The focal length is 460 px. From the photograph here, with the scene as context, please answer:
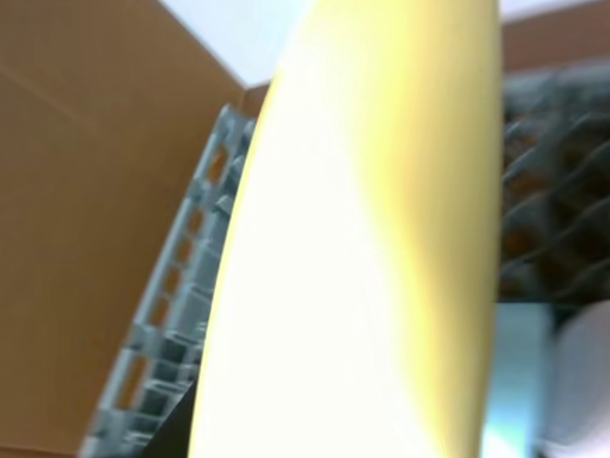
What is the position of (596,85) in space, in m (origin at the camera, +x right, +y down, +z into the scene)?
(0.247, -0.122, 0.410)

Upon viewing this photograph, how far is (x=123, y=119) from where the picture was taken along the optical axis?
22.88 inches

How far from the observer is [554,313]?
1.180ft

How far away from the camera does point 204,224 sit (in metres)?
0.57

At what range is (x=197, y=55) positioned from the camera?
0.68m

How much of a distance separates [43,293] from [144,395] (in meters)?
0.17

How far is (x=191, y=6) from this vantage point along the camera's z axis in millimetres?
629

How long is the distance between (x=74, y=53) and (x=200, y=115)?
8.02 inches

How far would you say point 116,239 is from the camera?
578 millimetres

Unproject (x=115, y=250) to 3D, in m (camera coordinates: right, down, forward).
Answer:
(-0.252, 0.029, 0.578)

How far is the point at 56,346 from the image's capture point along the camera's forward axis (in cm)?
51.9

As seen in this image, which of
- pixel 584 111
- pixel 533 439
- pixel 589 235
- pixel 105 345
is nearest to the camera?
pixel 533 439

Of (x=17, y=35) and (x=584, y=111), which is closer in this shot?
(x=584, y=111)

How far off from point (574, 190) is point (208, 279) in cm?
39.1

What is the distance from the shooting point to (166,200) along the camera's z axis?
64.2 cm

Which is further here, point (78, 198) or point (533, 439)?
point (78, 198)

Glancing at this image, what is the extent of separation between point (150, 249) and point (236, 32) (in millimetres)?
338

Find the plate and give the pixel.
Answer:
[369, 242]
